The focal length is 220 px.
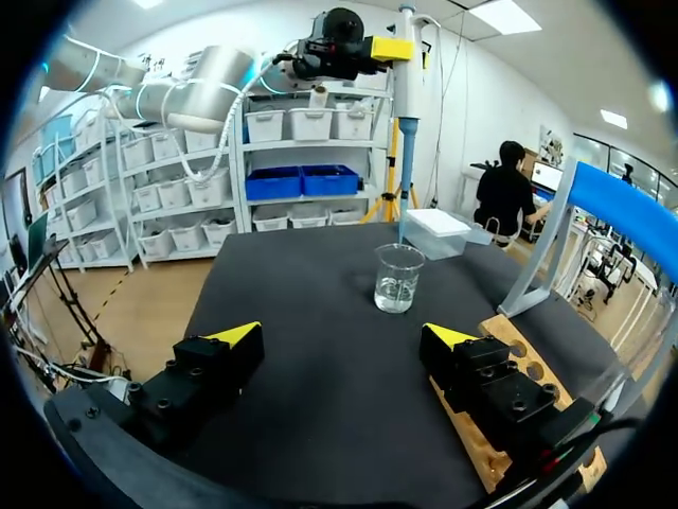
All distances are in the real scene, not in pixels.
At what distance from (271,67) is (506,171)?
1708mm

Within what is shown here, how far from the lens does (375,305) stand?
321 millimetres

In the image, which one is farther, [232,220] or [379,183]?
[379,183]

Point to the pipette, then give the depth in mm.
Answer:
[405, 116], 188 mm

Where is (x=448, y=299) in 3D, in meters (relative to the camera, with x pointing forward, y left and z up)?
(0.328, -0.171, -0.084)

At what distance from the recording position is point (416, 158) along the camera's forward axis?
2.21 meters

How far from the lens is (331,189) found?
5.335ft

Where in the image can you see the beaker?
(398,277)

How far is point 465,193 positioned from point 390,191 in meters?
1.24

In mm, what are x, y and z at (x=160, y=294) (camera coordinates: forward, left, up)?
(1305, 1452, -370)

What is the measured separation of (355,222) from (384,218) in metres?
0.31

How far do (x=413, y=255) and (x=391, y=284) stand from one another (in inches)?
2.18

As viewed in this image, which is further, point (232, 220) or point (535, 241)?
point (535, 241)

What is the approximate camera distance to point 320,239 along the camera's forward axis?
512 millimetres

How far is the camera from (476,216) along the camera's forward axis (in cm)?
156.3

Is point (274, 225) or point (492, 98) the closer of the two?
point (274, 225)

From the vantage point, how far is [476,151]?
2.33m

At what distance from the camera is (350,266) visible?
414mm

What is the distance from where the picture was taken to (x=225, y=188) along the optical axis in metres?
1.51
